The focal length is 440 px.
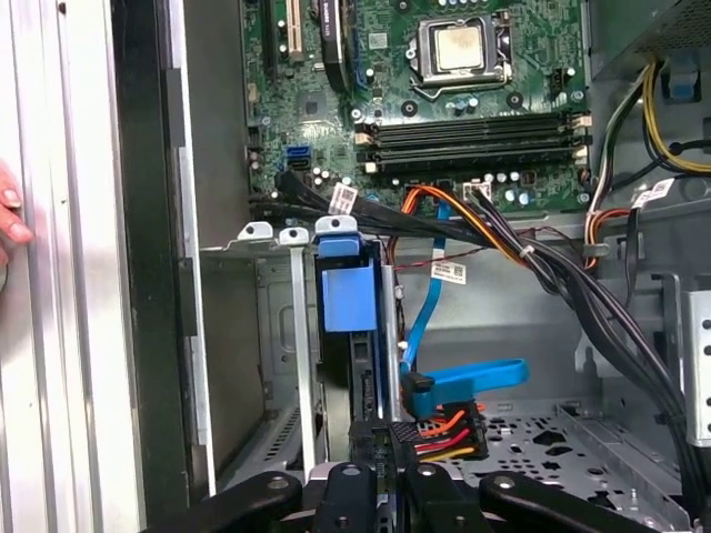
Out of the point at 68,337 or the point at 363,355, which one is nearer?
the point at 363,355

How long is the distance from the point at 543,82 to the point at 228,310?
27.0cm

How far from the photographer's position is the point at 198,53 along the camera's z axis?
23.6 centimetres

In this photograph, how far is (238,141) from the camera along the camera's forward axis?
301 mm

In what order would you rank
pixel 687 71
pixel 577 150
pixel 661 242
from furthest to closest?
pixel 687 71, pixel 577 150, pixel 661 242

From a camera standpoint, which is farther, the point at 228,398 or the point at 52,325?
the point at 52,325

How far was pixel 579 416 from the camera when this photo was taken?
32.2 centimetres

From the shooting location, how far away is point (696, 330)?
0.169 metres

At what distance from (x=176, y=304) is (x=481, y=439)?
5.42 inches

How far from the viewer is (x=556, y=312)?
1.091ft

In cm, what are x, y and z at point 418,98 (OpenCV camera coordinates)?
(4.7, -12.7, 32.0)

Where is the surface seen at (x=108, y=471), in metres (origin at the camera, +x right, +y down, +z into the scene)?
(-0.204, 0.166, 0.363)

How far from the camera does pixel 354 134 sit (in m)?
0.304

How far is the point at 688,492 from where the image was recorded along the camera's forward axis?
0.635 ft

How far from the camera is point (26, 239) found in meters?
0.360

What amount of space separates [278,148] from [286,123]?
0.019 meters

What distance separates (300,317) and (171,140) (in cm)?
8.9

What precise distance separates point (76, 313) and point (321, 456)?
0.279 m

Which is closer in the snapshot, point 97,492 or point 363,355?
point 363,355

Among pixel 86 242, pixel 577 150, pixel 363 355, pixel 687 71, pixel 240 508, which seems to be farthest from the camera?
pixel 86 242

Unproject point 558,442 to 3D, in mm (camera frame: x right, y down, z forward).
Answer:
(131, 109, 279)

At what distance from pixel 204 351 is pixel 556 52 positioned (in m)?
0.310

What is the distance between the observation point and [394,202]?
0.320m
